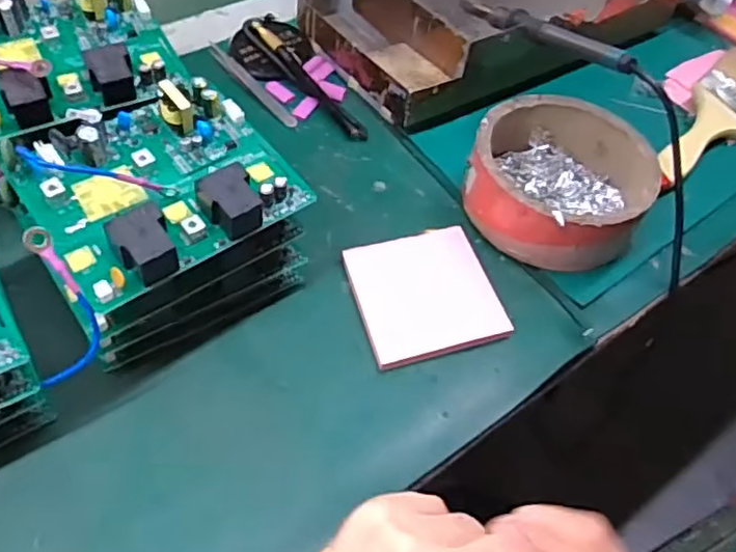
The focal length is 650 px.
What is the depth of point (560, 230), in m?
0.426
